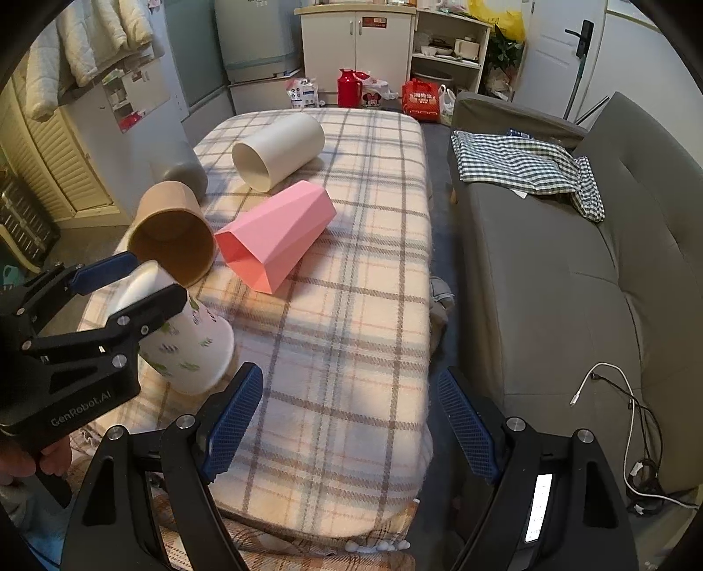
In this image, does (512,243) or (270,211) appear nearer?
(270,211)

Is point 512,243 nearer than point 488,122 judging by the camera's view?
Yes

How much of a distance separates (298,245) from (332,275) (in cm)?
4.2

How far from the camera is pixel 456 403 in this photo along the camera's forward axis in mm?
91

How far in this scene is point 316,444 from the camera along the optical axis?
0.545 feet

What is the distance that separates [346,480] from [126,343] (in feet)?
0.515

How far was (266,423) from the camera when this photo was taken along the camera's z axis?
0.173 meters

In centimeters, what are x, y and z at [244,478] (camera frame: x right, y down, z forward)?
(-7.6, 13.1, 15.1)

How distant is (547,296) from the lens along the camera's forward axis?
44.9 centimetres

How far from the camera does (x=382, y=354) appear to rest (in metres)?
0.199

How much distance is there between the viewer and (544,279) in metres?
0.469

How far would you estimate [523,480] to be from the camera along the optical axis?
48mm

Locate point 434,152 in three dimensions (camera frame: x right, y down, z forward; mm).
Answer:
(435, -751, 1238)

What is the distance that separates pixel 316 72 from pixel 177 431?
203.3 centimetres

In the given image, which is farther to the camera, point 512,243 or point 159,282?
point 512,243

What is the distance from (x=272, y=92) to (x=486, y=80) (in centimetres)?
156.0

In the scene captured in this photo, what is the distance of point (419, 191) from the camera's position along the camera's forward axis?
291mm

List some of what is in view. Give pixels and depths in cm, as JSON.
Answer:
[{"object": "grey sofa", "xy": [571, 272], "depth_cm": 47.7}, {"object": "checked cloth", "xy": [523, 163], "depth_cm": 62.9}]
